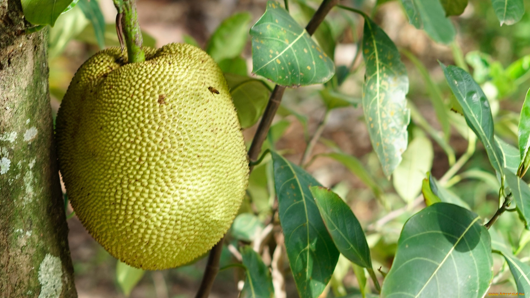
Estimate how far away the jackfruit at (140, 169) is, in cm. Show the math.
Edge pixels: (166, 44), (166, 269)
Actual size ≈ 22.5 cm
Size in pixels = 269 - 44 = 225 px
Focal length ≈ 1600 px
Depth = focal length × actual size / size in pixels = 1600 × 22.5 / 225 = 160.0 cm
